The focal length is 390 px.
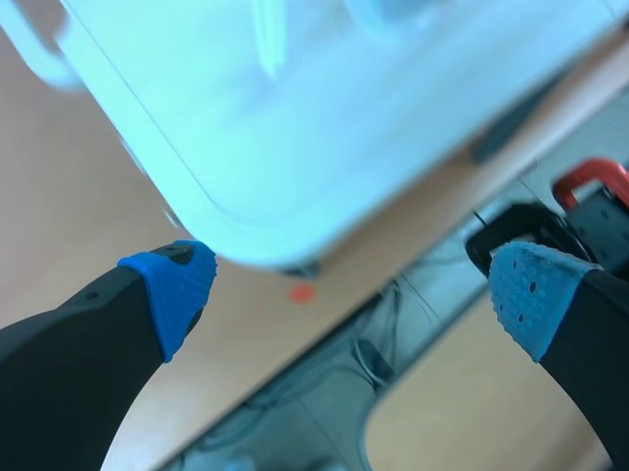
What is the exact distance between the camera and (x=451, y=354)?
390 mm

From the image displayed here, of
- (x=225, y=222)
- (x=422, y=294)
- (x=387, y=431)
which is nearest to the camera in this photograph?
(x=225, y=222)

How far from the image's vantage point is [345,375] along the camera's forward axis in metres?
1.089

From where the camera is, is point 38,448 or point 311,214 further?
point 311,214

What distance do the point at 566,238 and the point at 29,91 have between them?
2.145ft

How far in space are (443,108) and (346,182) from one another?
70 millimetres

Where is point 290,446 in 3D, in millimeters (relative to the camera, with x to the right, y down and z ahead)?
(-68, 588, 1073)

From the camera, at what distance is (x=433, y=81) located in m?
0.226

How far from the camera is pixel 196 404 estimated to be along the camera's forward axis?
1.379ft

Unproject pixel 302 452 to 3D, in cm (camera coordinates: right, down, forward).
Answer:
(-3.4, 60.2, 106.7)

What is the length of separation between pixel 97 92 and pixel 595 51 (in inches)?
20.67

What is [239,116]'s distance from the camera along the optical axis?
228 mm

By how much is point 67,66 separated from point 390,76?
20.5 cm

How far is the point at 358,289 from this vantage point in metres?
0.427

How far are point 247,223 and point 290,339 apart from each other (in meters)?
0.242

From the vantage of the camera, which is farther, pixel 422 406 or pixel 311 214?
pixel 422 406

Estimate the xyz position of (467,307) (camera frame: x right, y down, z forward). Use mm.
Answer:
(159, 75, 403)

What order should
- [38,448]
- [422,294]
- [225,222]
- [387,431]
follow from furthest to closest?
[422,294] > [387,431] > [225,222] > [38,448]

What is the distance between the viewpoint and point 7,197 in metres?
0.483

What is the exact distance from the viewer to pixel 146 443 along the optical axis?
16.35 inches

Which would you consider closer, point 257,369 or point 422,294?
point 257,369

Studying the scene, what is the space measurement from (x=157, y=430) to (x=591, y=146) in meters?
1.287

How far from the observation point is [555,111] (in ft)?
1.456
